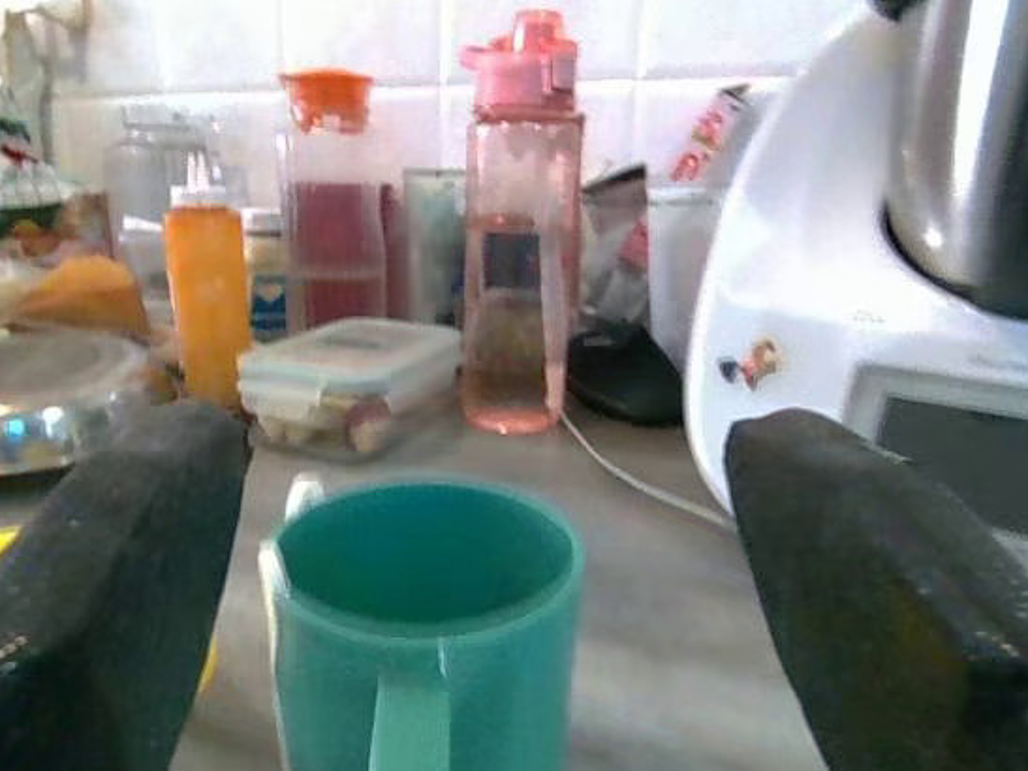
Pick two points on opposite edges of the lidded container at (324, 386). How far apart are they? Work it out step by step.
True size ≈ 14.4 cm
Opposite edges: (239, 386), (450, 386)
Size in the image = 450 − 239 = 211 px
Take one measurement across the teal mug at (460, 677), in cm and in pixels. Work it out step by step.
True size ≈ 7.4 cm
Opposite edges: (271, 660), (570, 687)
Size in the image = √((570 − 271)² + (687 − 660)²) = 300 px
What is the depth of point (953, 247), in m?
0.355
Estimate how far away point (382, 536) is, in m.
0.228
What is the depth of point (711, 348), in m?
0.397
